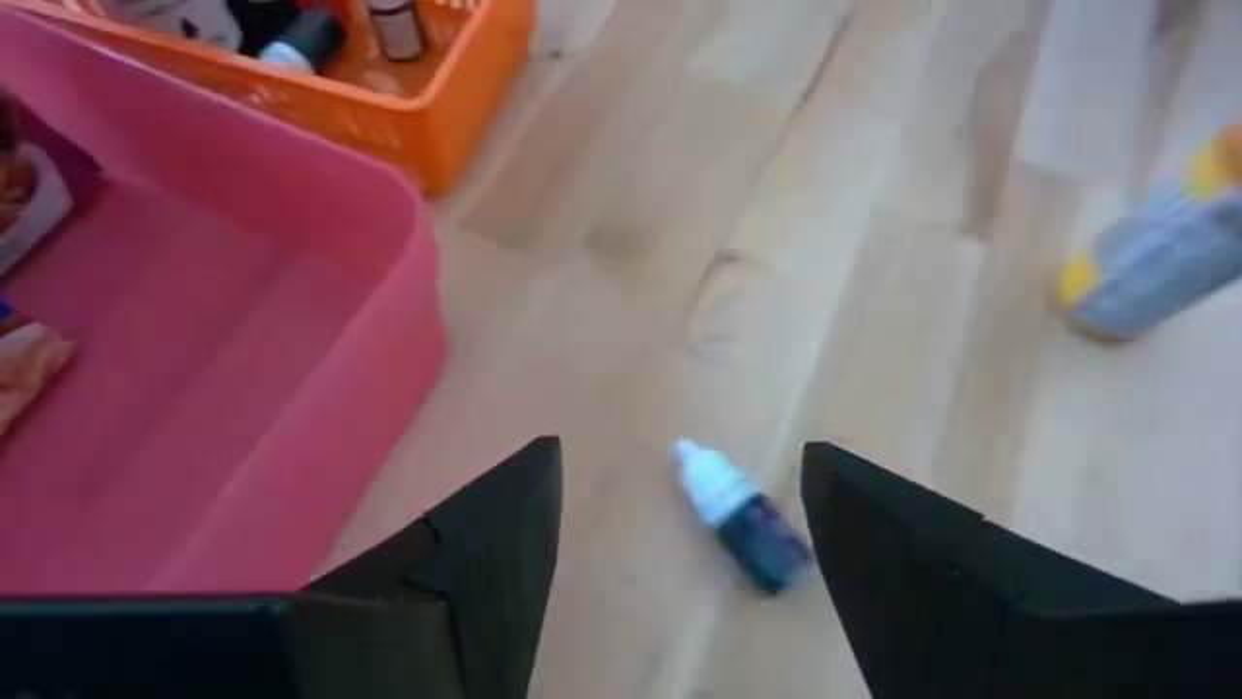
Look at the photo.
Give your best guess for how wide the small dropper bottle seen at [734, 507] is. Answer: The span of the small dropper bottle seen at [734, 507] from edge to edge is 1.6 cm.
Let me know the length of the small dropper bottle seen at [734, 507]. Answer: Measured along its longest side, the small dropper bottle seen at [734, 507] is about 5.0 cm.
From where the camera stands, is the small dropper bottle seen at [734, 507] or the translucent pink plastic tub closer? Answer: Of the small dropper bottle seen at [734, 507] and the translucent pink plastic tub, nearest the camera position is the small dropper bottle.
